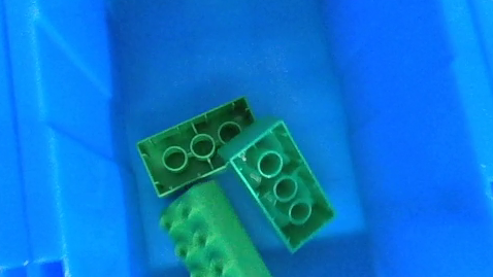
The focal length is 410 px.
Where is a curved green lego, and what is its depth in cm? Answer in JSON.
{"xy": [215, 246], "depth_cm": 19.8}
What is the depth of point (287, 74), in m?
0.24
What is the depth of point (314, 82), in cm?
24.2
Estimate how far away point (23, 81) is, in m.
0.13
